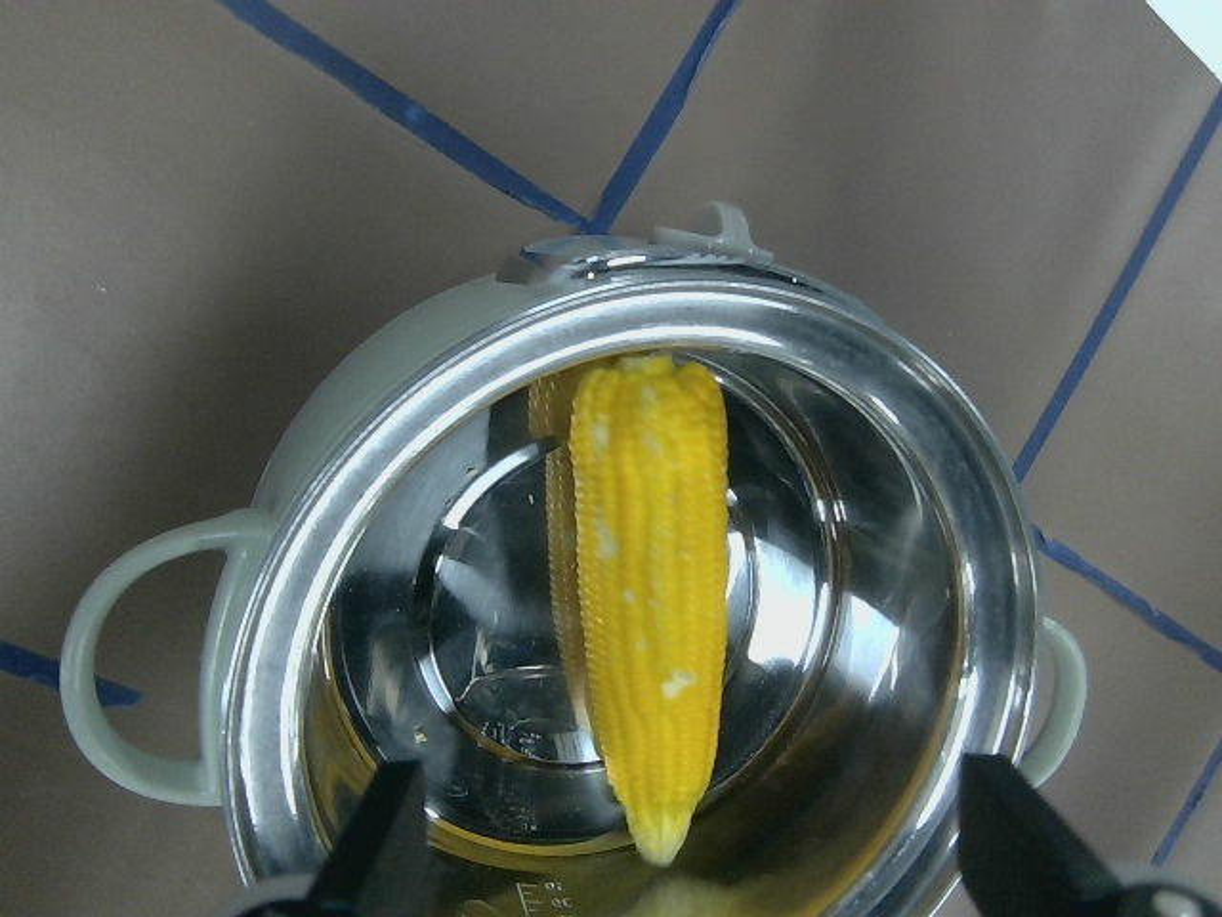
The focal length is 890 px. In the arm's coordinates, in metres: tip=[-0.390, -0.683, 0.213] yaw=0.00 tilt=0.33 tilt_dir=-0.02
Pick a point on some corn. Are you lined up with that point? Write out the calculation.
Corn: at (646, 438)
Where the gripper would land: (501, 568)
Error right in the image ≈ 0.035 m
Error up in the image ≈ 0.051 m
Image right, in the arm's axes = (cos(yaw), sin(yaw)) = (cos(0.00), sin(0.00)) = (1.000, 0.000)
Image up, in the arm's axes = (-sin(yaw), cos(yaw)) = (0.000, 1.000)
Move = error right × image right + error up × image up = 0.035 × (1.000, 0.000) + 0.051 × (0.000, 1.000) = (0.035, 0.051) m
Target = tip + move = (-0.390, -0.683) + (0.035, 0.051) = (-0.355, -0.632) m
Distance to move = √(0.035² + 0.051²) = 0.062 m
Lined up (within 0.02 m)? 0.062 ≥ 0.02, so no
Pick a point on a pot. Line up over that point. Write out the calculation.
Pot: at (379, 625)
Where the gripper would land: (501, 568)
Error right in the image ≈ -0.044 m
Error up in the image ≈ -0.014 m
Image right, in the arm's axes = (cos(yaw), sin(yaw)) = (cos(0.00), sin(0.00)) = (1.000, 0.000)
Image up, in the arm's axes = (-sin(yaw), cos(yaw)) = (0.000, 1.000)
Move = error right × image right + error up × image up = -0.044 × (1.000, 0.000) + (-0.014) × (0.000, 1.000) = (-0.044, -0.014) m
Target = tip + move = (-0.390, -0.683) + (-0.044, -0.014) = (-0.434, -0.697) m
Distance to move = √((-0.044)² + (-0.014)²) = 0.046 m
Already lined up (within 0.02 m)? 0.046 ≥ 0.02, so no
